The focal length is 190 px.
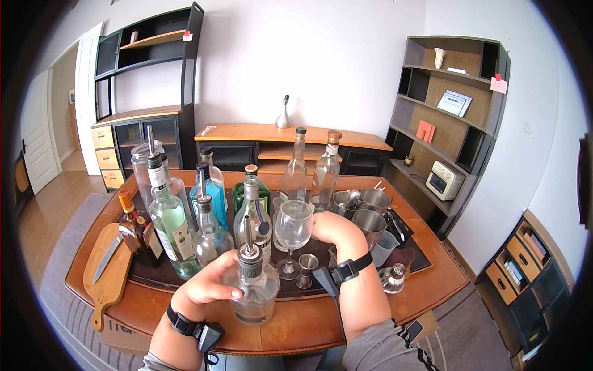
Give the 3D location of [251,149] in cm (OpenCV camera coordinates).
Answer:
(-41.7, -24.8, 146.5)

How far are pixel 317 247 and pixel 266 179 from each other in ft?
1.28

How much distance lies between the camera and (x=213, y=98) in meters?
1.56

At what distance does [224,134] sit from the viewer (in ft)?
4.46

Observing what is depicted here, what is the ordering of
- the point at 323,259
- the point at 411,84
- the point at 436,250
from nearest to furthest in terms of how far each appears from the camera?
the point at 323,259
the point at 436,250
the point at 411,84

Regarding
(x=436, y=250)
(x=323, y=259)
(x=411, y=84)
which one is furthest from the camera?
(x=411, y=84)

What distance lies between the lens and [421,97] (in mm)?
1700

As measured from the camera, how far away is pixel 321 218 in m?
0.39

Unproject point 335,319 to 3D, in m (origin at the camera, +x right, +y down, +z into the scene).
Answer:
(0.071, 0.316, 0.344)

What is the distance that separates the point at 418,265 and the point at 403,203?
35.3 centimetres

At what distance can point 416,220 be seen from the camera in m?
0.69

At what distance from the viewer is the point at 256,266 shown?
0.705 ft

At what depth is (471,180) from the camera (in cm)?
111.4

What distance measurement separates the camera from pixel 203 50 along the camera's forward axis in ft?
4.21

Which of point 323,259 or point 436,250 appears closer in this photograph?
point 323,259

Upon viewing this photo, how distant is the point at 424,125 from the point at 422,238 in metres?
1.53

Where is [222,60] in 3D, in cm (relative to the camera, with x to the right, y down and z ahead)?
(-75.9, -111.6, 138.7)

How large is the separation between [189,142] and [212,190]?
138.3 centimetres

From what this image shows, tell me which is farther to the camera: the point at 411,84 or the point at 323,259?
the point at 411,84

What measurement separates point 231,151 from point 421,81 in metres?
2.07

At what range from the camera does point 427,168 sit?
1834mm

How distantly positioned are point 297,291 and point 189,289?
267 mm
